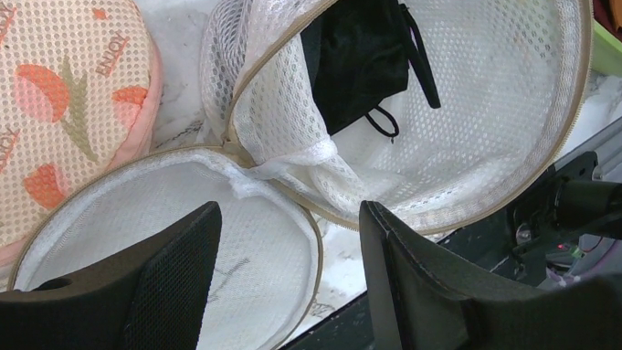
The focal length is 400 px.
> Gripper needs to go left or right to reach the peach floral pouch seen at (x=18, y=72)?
left
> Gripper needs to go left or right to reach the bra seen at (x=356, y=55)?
right
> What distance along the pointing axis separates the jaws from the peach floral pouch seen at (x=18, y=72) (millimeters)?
65 millimeters
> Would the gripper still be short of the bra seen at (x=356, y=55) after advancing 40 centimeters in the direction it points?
no
